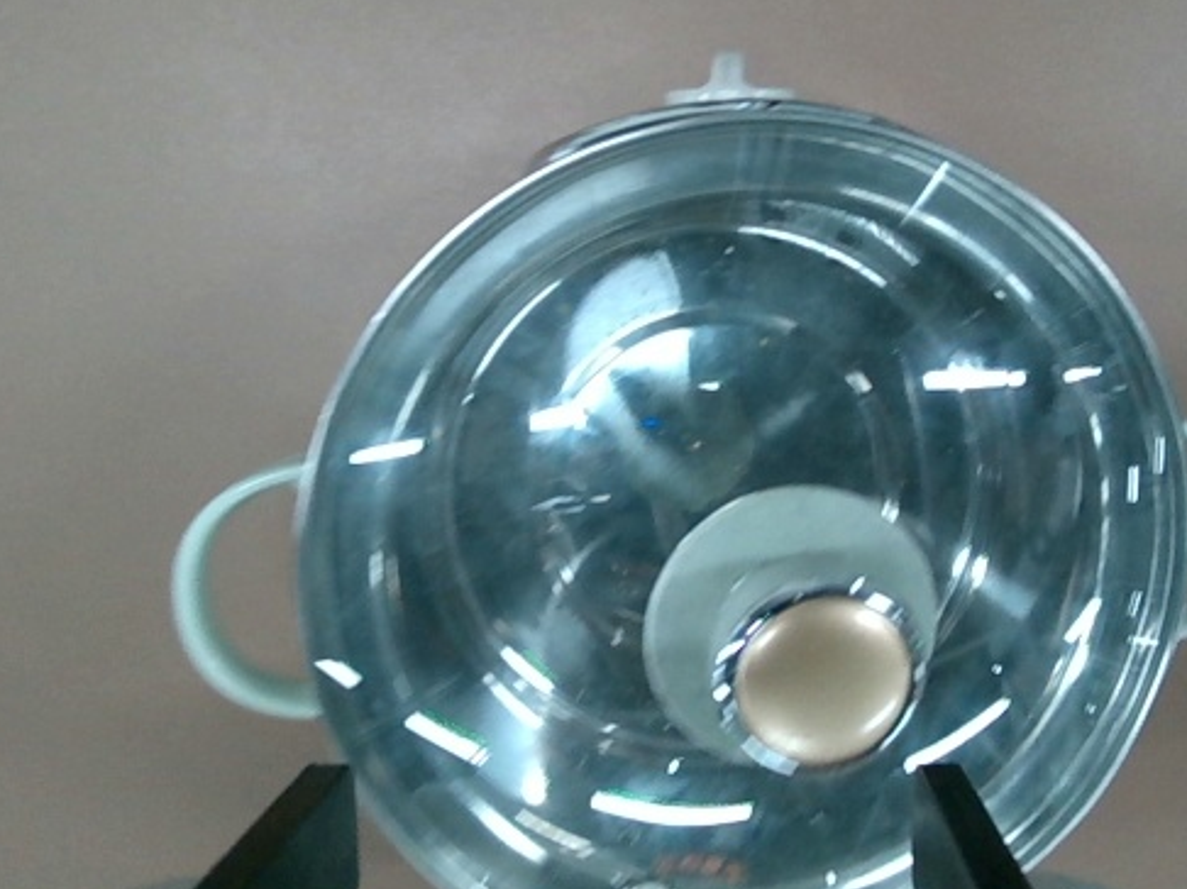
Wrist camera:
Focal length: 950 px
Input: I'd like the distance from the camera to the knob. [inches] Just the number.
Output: 7.3
